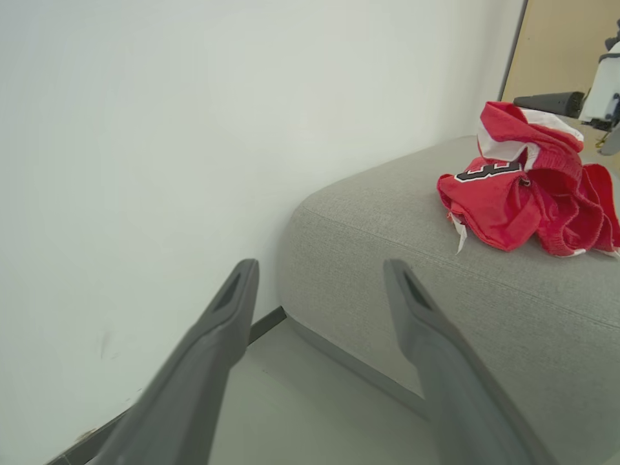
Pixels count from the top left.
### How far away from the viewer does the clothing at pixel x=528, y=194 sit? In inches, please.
about 14.8 in

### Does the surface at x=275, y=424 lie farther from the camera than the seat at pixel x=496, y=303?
yes

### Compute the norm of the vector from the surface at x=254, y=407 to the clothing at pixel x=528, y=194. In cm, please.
about 54.1 cm

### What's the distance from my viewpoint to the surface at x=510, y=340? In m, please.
about 0.354 m

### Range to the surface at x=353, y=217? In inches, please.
about 19.6 in

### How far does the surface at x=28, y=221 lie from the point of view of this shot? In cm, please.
about 31.7 cm

